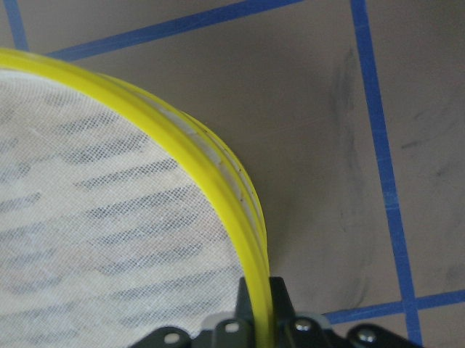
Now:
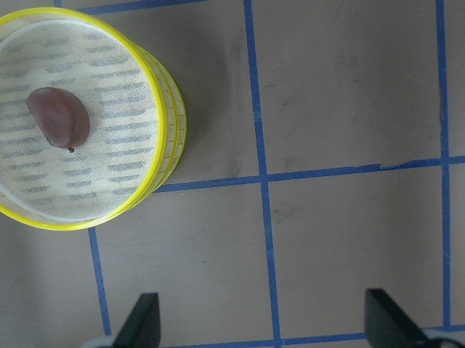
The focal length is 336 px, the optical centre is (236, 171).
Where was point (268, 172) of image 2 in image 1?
[417, 295]
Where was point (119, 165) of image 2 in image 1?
out of view
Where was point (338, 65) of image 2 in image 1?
out of view
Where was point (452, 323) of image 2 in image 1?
out of view
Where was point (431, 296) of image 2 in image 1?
out of view
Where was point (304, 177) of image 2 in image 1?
out of view
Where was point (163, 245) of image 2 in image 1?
out of view
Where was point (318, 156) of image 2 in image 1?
out of view
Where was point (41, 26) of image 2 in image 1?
out of view
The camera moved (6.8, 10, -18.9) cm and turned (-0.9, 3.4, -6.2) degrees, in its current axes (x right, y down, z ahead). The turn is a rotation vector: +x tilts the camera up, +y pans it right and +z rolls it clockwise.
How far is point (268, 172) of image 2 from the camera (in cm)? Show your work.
Match in image 1: (417, 295)
Lens distortion: small
With the camera's turn undone = (417, 295) rotated by (0.9, -3.4, 6.2) degrees = (378, 303)
Parallax in y = 303 − 172 = 131 px
Pixels from centre = 303 − 171 = 132 px
Depth = (focal length × move down − pixels from centre × move ahead) / parallax = (336 × 10 − 132 × (-18.9)) / 131 = (3360 − (-2494.8)) / 131 = 5854.8 / 131 = 44.7 cm
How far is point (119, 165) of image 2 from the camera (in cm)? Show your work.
Match in image 1: out of view, so can't triangulate
Depth ≈ 36.7 cm
